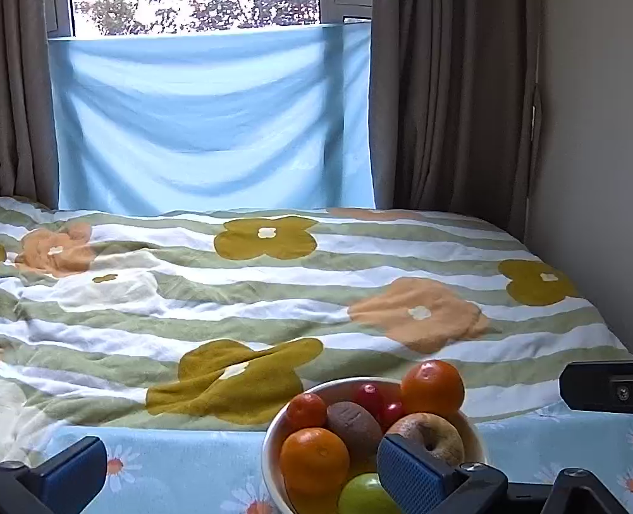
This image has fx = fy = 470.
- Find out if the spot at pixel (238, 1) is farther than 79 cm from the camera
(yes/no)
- Yes.
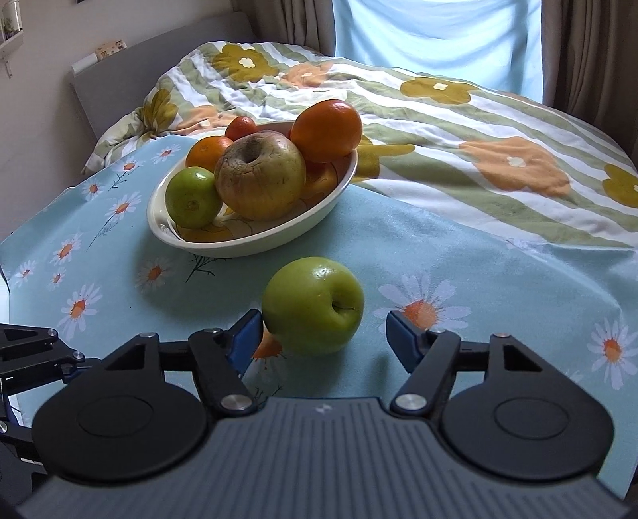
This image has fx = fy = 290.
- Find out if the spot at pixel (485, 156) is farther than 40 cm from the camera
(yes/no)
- Yes.
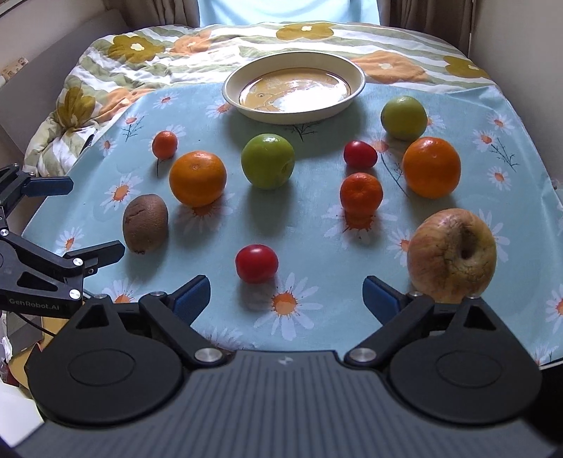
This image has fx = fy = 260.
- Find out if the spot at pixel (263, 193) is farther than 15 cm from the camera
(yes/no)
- Yes.
